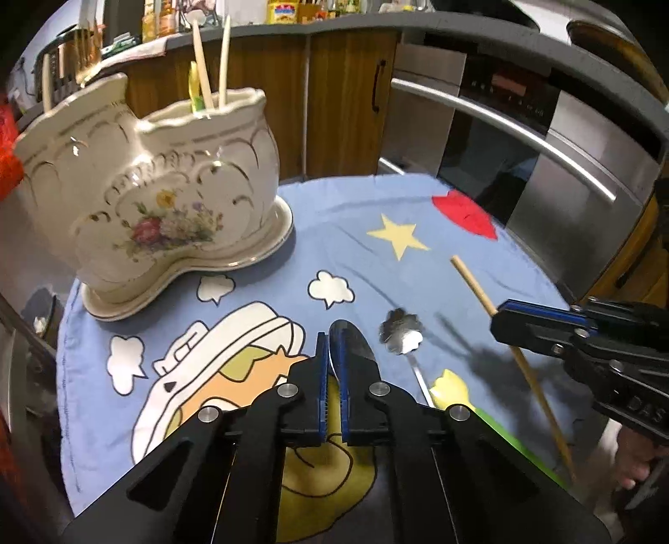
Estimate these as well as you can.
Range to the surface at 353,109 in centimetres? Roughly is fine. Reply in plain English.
The depth at the surface at 353,109 is 65 centimetres.
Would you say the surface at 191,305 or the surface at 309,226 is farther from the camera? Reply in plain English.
Comparing the surface at 309,226 and the surface at 191,305, the more distant object is the surface at 309,226.
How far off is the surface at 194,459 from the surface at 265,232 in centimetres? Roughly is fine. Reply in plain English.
As the crow flies, the surface at 265,232 to the surface at 194,459 is 15 centimetres.
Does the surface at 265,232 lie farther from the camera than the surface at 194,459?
Yes
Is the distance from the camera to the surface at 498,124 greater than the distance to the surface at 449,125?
No
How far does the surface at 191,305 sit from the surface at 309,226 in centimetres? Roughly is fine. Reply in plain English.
The vector from the surface at 309,226 to the surface at 191,305 has a length of 11 centimetres.
